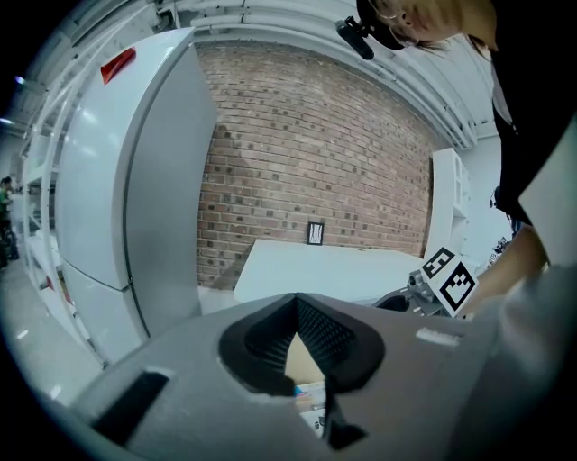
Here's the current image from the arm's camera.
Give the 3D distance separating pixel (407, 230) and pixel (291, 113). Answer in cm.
about 143.1 cm
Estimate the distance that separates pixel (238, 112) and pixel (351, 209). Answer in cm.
about 103.0 cm
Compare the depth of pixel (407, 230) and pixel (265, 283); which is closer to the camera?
pixel (265, 283)
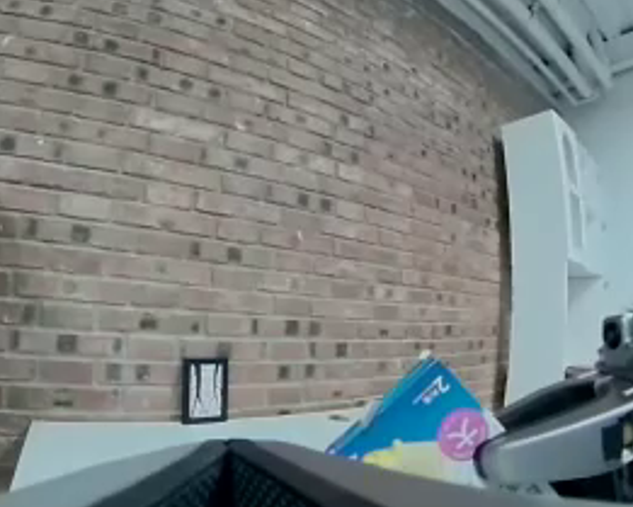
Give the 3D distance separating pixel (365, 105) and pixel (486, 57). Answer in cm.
about 120.4 cm
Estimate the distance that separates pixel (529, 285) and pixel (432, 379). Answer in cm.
about 157.7 cm
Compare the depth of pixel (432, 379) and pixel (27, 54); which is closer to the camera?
pixel (432, 379)
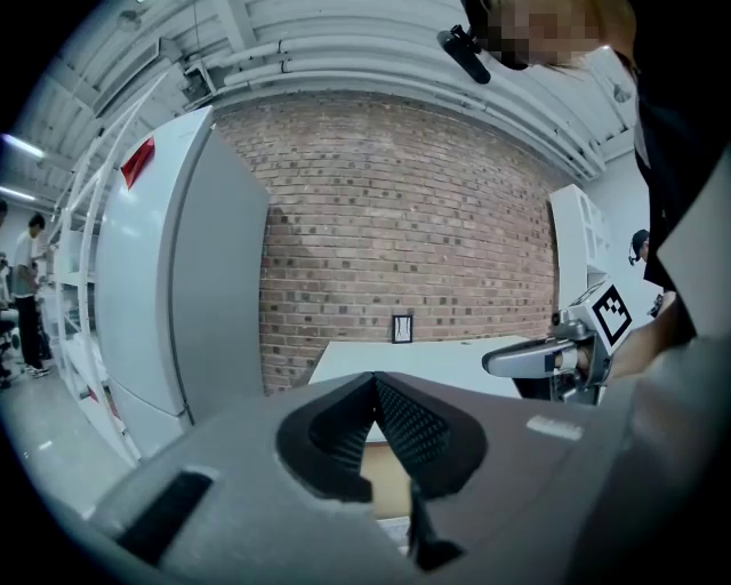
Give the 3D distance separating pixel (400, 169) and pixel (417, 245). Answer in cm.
about 47.5 cm
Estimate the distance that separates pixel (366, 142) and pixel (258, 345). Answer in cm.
about 130.7 cm
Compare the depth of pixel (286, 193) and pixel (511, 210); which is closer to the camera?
pixel (286, 193)
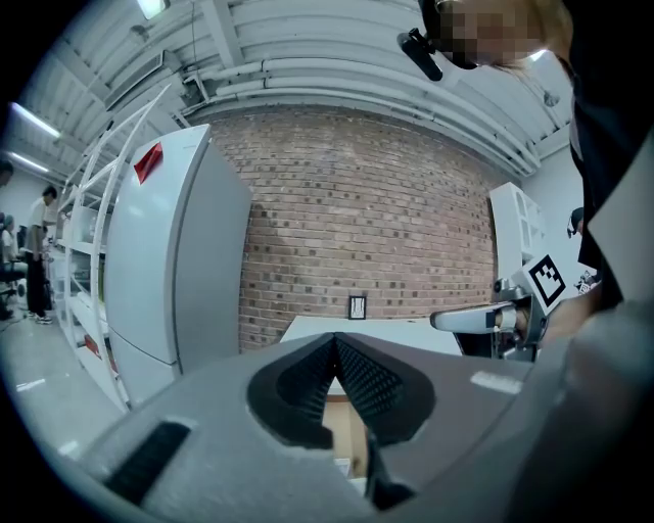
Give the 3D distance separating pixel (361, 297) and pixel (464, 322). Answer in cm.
about 82.1 cm
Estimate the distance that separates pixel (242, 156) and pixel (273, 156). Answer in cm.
about 25.9 cm
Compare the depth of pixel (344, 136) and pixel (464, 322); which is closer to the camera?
pixel (464, 322)
